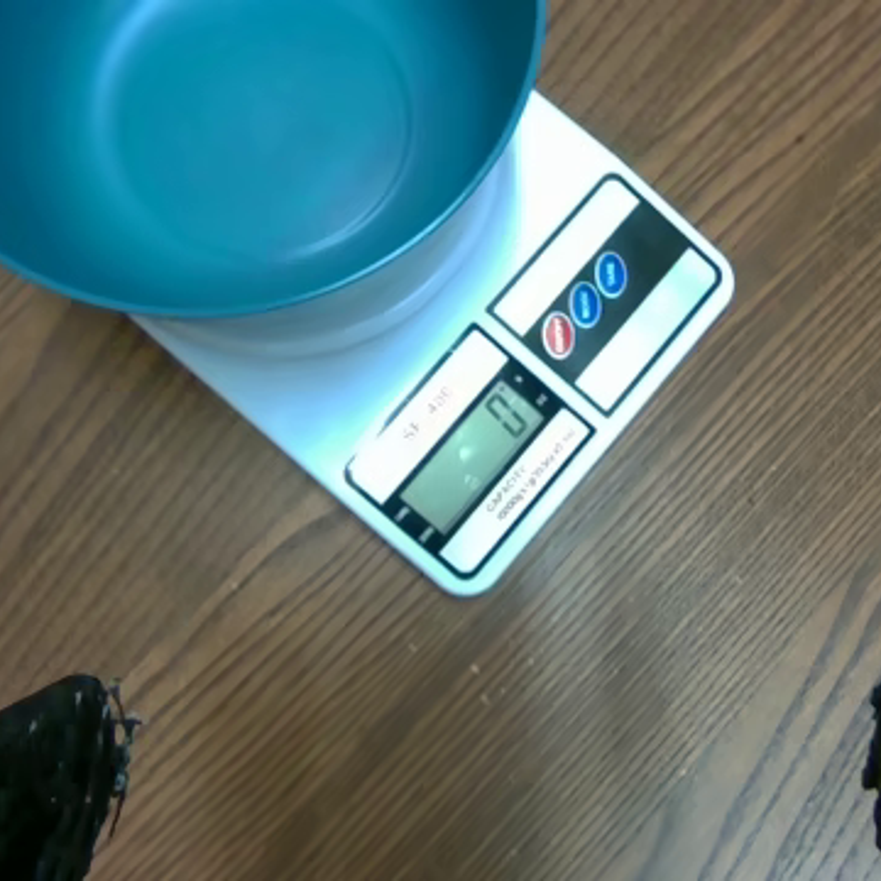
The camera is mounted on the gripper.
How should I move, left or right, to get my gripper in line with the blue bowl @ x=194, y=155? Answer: Left.
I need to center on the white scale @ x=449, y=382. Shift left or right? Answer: Left.
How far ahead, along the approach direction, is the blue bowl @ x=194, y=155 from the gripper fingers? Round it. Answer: 20 cm.
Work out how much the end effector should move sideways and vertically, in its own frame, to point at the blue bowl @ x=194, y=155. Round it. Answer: 10 cm to the left, 4 cm up.
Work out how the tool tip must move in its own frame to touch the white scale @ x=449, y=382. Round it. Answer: 2 cm to the left, 3 cm down, 18 cm forward.
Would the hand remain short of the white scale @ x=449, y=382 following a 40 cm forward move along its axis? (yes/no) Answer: No.
